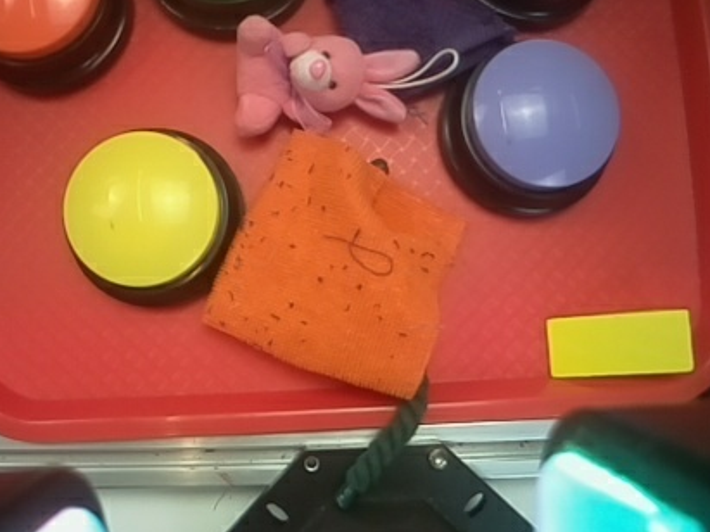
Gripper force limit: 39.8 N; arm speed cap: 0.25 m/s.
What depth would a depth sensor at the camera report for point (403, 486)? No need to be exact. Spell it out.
twenty-six centimetres

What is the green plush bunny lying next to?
The plush bunny is pink, not green; it's next to a dark purple cloth.

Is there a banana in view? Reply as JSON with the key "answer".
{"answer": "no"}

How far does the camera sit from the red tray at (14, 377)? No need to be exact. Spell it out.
twenty-seven centimetres

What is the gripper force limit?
39.8 N

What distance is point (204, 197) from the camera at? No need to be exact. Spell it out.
twenty-five centimetres

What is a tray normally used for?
It is used for holding or carrying items.

